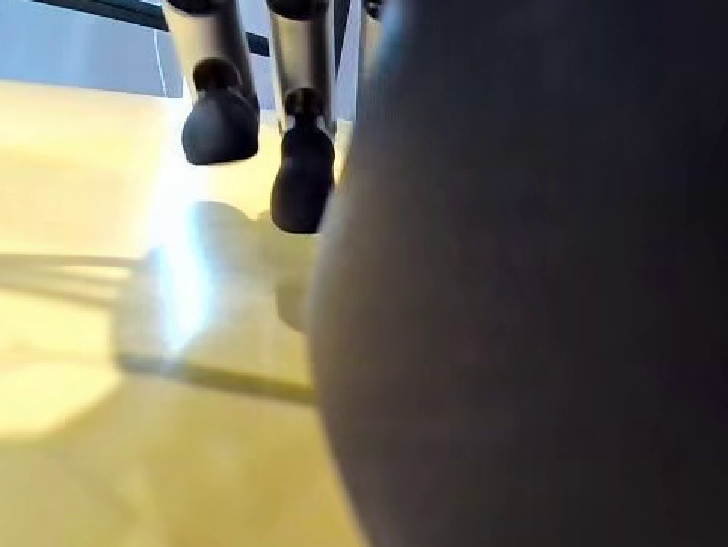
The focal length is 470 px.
the surface at (428, 219) depth estimate ... 0.06 meters.
farther object (the surface at (671, 354) | the surface at (61, 531)) ... The surface at (61, 531).
the surface at (520, 443) camera range ... 0.06 meters.
the surface at (568, 425) depth estimate ... 0.05 meters.
the surface at (515, 153) to the surface at (520, 443) dist ... 0.03 meters.
the surface at (515, 153) camera range ... 0.05 meters.
the surface at (568, 425) distance from the surface at (428, 219) ... 0.03 meters.
the surface at (408, 177) depth estimate ... 0.06 meters.
